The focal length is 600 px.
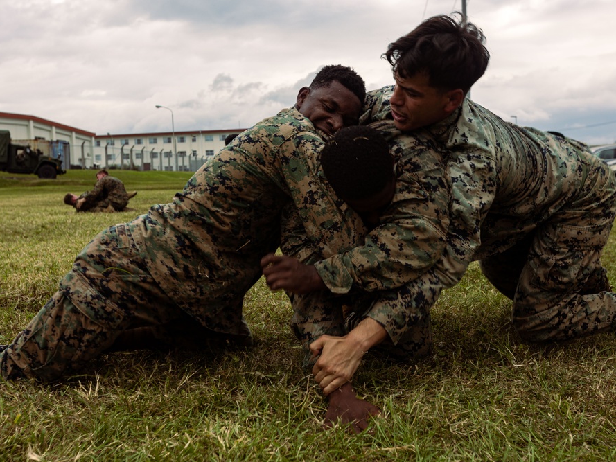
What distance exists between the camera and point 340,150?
2230 millimetres

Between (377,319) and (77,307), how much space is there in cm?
129

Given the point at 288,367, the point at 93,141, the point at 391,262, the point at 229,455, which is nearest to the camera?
the point at 229,455

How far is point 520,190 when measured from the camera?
109 inches

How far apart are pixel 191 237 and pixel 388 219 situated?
0.85 meters

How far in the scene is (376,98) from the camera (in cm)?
282

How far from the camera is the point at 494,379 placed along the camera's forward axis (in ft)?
8.92

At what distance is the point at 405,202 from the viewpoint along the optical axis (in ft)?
7.73

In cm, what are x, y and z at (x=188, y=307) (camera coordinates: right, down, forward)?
(-54, 34, 269)

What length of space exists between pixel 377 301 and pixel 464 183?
0.58 metres

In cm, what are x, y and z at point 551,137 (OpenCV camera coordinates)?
(123, -47, 306)

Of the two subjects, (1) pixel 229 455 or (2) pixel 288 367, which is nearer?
(1) pixel 229 455

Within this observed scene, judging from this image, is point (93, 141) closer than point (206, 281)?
No

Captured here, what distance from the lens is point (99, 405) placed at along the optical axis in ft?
7.90

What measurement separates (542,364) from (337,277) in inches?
48.6

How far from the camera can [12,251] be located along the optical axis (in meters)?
6.28

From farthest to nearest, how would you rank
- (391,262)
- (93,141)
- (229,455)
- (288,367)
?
(93,141), (288,367), (391,262), (229,455)

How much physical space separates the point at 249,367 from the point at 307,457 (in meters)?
0.96

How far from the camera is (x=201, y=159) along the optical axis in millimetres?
56432

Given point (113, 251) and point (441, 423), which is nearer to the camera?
point (441, 423)

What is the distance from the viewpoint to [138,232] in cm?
268

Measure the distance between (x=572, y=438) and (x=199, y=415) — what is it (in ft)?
4.45

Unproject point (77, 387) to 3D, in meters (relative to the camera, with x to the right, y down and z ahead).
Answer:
(-1.05, 0.71, 2.71)
